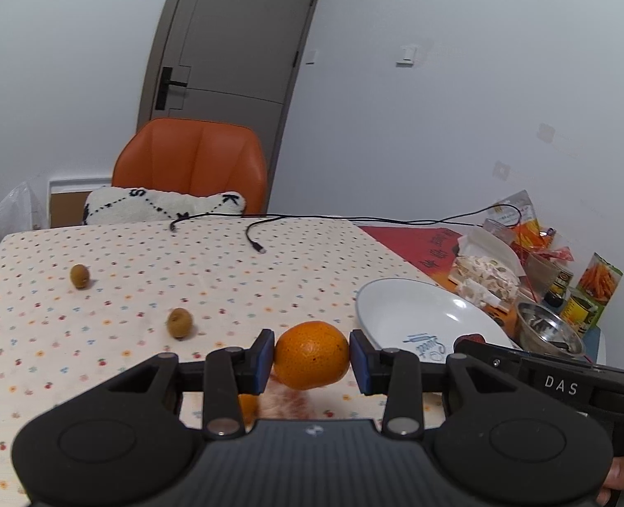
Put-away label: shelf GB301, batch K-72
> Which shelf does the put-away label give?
Shelf GB301
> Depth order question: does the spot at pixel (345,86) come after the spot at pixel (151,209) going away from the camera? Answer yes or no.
Yes
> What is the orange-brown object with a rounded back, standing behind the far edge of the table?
It is a chair.
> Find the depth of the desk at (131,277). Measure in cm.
33.0
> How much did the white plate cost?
Can't tell from the photo.
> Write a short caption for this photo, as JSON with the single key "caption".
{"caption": "A black gripper holds an orange above a table with a dotted cloth."}
